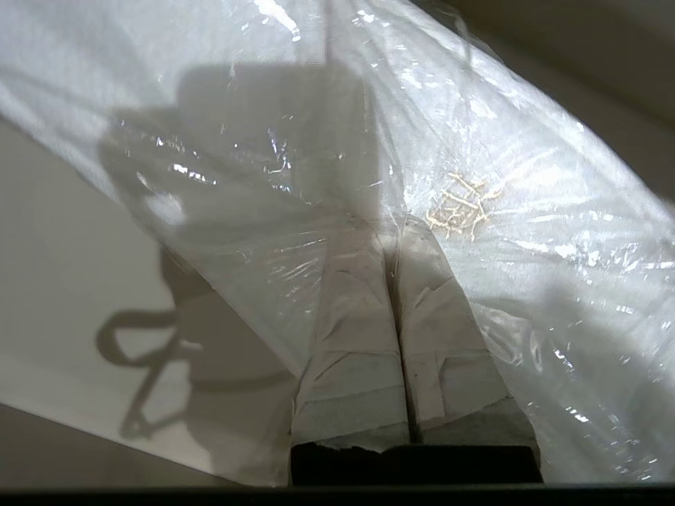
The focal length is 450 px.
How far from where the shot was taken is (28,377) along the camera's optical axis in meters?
0.216

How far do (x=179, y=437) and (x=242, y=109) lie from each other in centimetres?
16.5

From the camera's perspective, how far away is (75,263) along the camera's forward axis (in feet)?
0.660

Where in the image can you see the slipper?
(527, 232)

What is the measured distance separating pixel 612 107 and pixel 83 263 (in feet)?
0.822

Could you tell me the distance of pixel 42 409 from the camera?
0.221m

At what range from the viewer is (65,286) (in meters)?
0.204

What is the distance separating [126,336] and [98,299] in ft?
0.070

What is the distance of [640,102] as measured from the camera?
0.662 feet

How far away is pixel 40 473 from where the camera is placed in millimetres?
201

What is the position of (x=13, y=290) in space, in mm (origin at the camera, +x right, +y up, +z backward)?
(-147, -17, -204)

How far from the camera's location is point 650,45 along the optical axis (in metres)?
0.178

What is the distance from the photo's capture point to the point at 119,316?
209 mm

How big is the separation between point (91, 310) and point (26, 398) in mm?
61

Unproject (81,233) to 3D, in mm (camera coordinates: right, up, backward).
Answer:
(-112, 8, -197)
